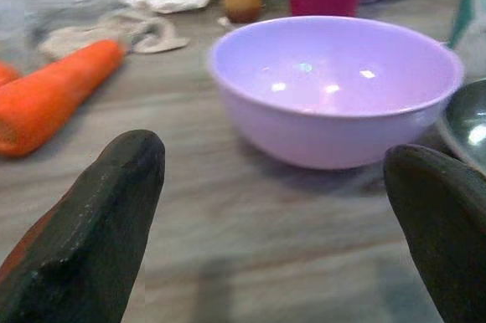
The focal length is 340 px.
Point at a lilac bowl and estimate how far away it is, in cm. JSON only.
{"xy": [323, 92], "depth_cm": 24.6}
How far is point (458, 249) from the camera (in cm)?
6.9
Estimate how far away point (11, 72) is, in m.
0.263
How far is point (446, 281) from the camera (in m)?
0.074
